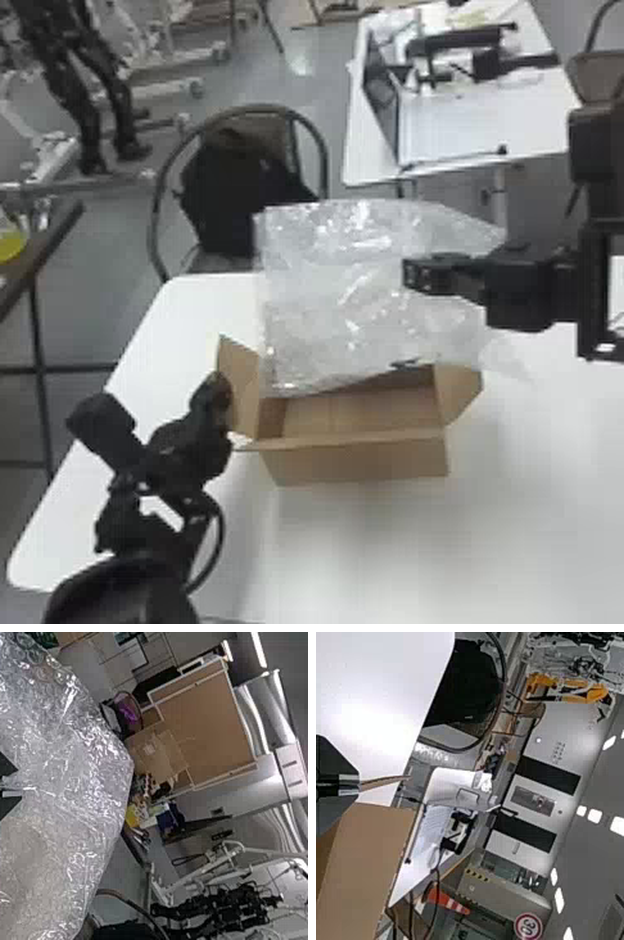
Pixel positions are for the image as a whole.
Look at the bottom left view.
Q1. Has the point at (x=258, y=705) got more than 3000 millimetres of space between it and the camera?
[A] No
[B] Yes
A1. B

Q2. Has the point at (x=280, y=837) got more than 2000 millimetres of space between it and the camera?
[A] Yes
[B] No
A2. A

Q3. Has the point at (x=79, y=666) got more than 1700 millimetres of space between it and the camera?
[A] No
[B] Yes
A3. B

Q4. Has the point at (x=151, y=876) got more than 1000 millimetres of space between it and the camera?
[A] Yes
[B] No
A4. A

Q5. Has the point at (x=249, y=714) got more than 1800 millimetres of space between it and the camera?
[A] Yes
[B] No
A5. A

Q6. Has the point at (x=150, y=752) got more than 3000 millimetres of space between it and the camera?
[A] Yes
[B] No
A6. B

